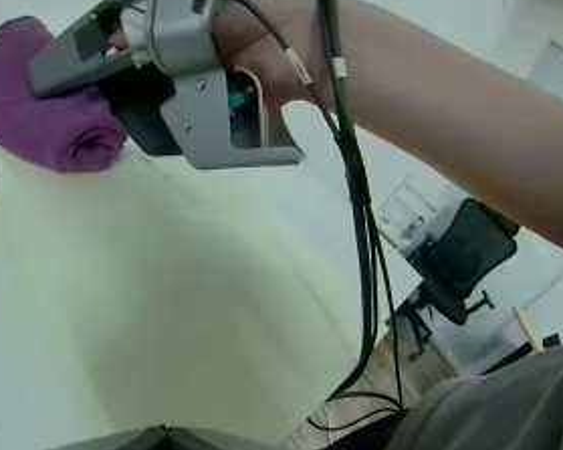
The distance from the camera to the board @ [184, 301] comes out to 24.1 cm.
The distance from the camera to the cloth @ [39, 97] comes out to 15.7 cm.
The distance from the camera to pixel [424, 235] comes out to 289.6 cm.
